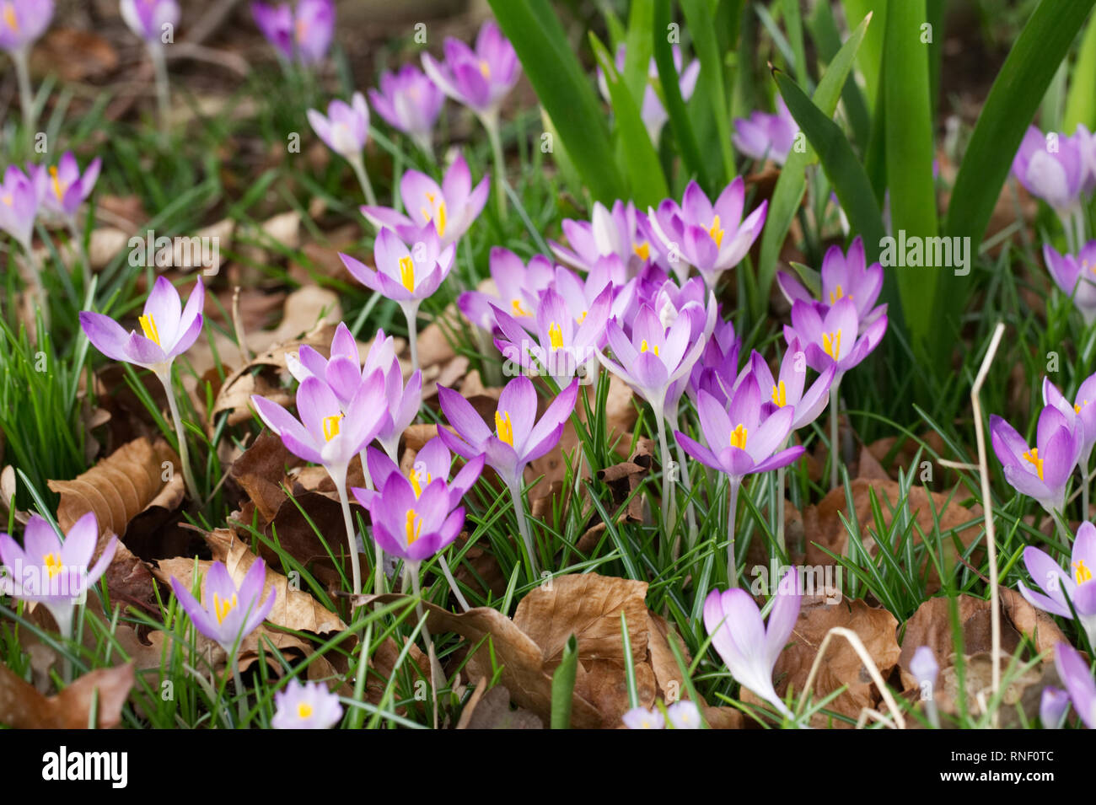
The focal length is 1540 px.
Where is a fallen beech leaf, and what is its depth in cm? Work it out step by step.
Location: (121, 486)
Edge pixels: (57, 512), (178, 464)
Span in the image = √((178 - 57)² + (512 - 464)²) = 130 px
Physical span ≈ 5.7 cm
Distance = focal length × physical span / span in the image = 1540 × 5.7 / 130 = 67.5 cm
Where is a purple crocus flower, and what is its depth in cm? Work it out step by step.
Location: (753, 634)
Edge pixels: (748, 593), (759, 695)
Span in the image = √((759 - 748)² + (695 - 593)²) = 103 px
Physical span ≈ 3.7 cm
Distance = focal length × physical span / span in the image = 1540 × 3.7 / 103 = 55.3 cm
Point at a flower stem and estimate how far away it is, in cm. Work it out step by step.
Location: (179, 436)
Edge pixels: (165, 370), (196, 501)
Span in the image = √((196 - 165)² + (501 - 370)²) = 135 px
Physical span ≈ 5.7 cm
Distance = focal length × physical span / span in the image = 1540 × 5.7 / 135 = 65.0 cm
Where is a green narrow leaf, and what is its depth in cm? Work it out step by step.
Location: (798, 168)
Edge pixels: (754, 312), (866, 17)
Span in the image = √((866 - 754)² + (312 - 17)²) = 316 px
Physical span ≈ 14.6 cm
Distance = focal length × physical span / span in the image = 1540 × 14.6 / 316 = 71.2 cm
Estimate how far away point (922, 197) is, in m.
0.71
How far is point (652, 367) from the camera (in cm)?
57.4
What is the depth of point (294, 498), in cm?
62.6
